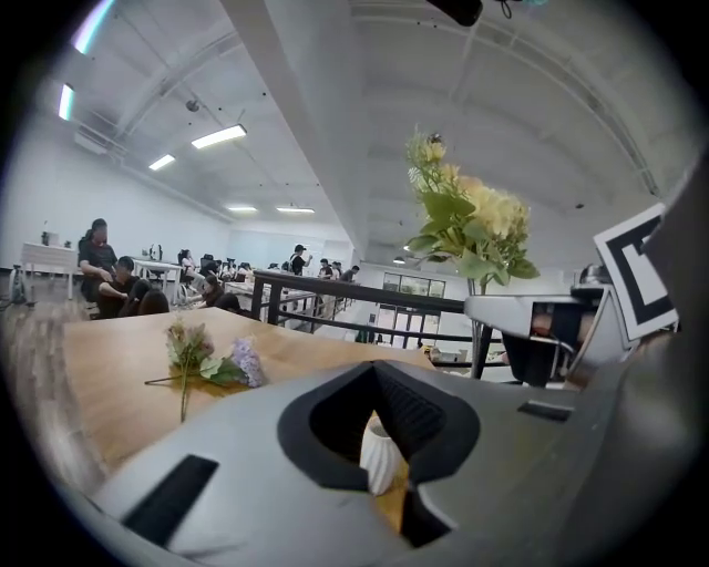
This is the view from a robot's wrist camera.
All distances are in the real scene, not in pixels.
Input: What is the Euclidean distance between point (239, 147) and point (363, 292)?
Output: Approx. 4026 millimetres.
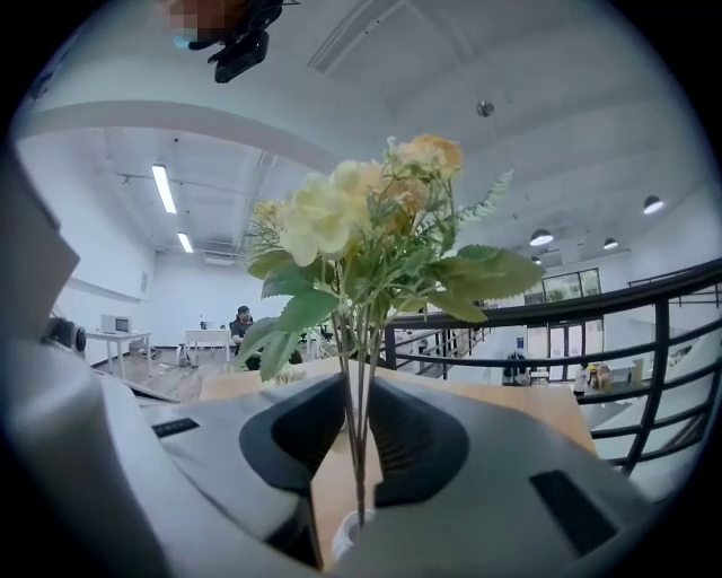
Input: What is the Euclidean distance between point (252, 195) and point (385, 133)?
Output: Approx. 2640 millimetres.
